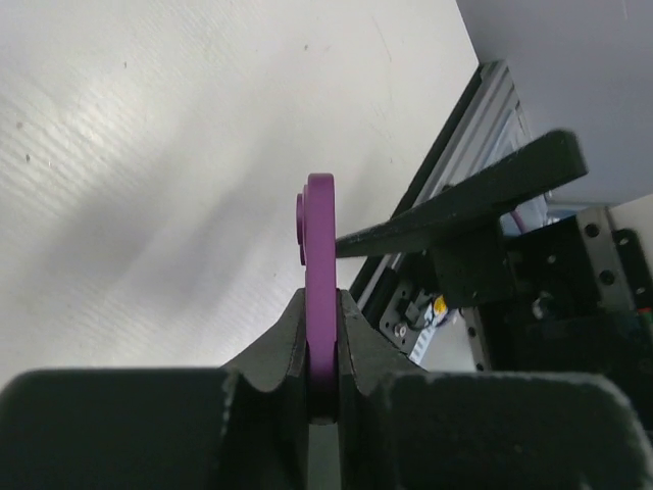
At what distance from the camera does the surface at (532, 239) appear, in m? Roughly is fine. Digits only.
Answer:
0.20
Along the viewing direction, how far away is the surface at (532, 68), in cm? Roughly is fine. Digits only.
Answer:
52
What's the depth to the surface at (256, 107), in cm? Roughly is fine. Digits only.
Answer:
30
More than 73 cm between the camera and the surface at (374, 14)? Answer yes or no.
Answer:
No
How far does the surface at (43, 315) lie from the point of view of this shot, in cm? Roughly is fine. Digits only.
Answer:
22
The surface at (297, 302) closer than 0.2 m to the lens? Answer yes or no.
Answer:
Yes
